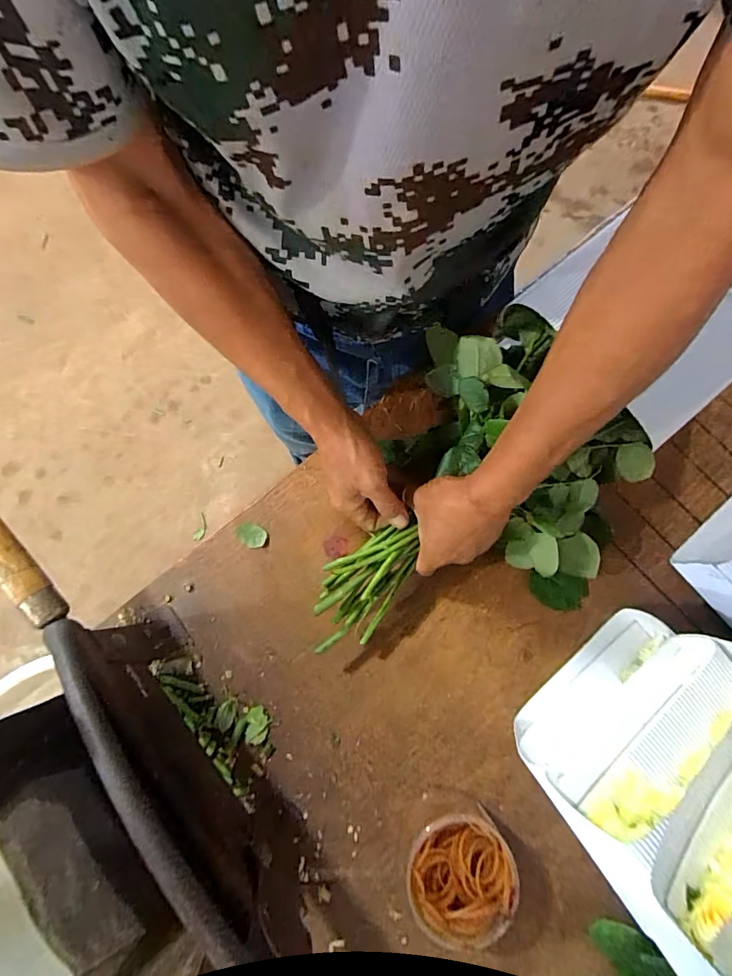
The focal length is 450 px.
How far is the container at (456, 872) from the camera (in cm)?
42.1
